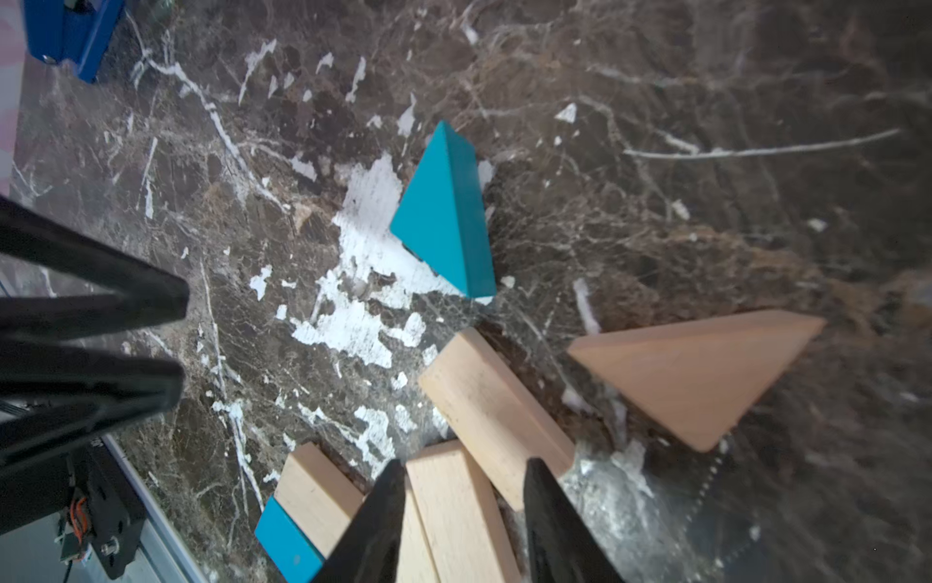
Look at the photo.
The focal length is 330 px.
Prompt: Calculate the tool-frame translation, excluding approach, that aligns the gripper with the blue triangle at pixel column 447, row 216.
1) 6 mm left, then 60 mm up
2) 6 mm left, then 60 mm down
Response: 1)

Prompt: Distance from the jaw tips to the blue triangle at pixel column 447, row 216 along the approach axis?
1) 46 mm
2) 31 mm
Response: 1)

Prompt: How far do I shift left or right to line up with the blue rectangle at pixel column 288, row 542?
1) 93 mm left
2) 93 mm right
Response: 1)

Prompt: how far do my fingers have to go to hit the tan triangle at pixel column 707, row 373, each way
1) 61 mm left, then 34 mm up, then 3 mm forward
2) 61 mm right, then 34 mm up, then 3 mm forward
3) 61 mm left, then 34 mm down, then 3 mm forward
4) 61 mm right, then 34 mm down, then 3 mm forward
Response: 2)

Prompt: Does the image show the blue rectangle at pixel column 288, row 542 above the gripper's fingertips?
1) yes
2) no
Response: 2)

